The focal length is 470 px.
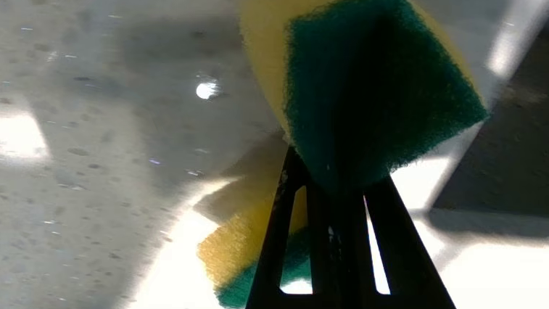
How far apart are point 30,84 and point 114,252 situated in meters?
0.06

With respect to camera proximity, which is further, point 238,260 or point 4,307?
point 4,307

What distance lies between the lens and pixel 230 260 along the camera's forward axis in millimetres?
130

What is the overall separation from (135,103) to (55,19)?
0.084ft

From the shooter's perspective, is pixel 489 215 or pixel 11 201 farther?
pixel 489 215

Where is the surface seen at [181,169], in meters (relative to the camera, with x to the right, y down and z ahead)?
(-0.026, 0.004, 0.132)

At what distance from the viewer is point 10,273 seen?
0.15 m

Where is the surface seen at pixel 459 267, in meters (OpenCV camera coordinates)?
(0.071, 0.043, 0.175)

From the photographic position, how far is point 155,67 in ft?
0.37

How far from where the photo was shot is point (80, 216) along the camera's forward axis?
14.0cm

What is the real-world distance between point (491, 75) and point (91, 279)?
14.1 cm

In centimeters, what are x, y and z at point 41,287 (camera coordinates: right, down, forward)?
(-7.9, 4.5, 15.9)

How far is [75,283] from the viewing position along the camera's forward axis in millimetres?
160

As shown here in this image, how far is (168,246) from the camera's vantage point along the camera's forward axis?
152 mm

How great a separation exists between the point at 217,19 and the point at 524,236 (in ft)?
0.46

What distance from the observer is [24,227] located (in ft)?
0.46

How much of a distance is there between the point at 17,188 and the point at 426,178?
0.398ft

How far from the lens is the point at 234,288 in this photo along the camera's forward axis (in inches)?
5.07

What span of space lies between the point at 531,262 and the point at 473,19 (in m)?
0.11

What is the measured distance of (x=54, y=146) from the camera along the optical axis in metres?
0.12

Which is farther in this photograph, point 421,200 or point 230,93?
point 421,200
